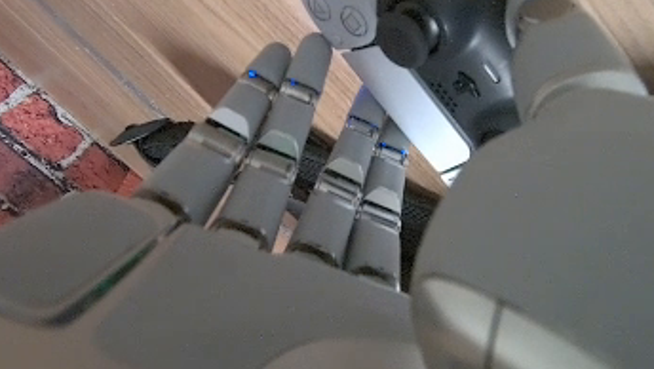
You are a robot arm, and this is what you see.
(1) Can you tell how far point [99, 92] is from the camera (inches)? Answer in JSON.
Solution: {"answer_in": 19.5}
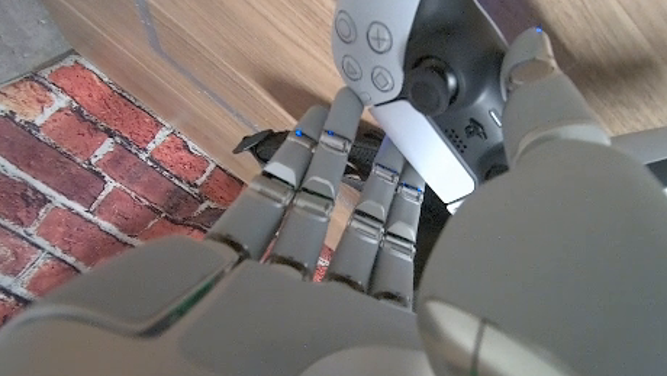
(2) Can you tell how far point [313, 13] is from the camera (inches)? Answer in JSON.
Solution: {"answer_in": 9.6}
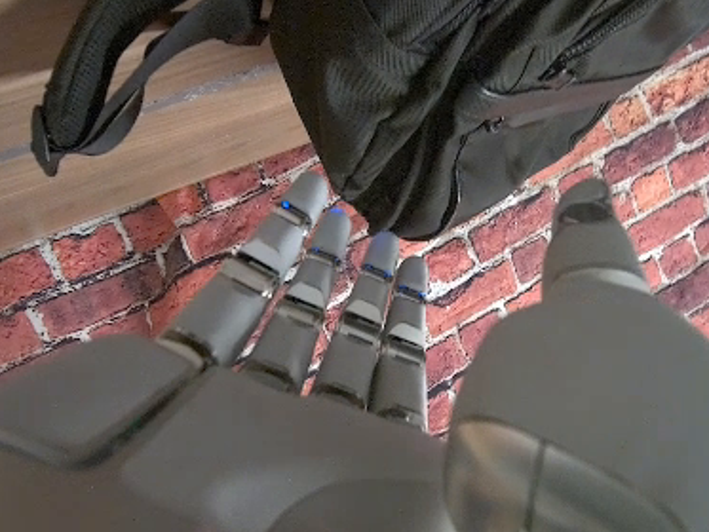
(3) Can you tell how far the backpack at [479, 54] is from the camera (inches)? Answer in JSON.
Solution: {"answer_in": 8.9}
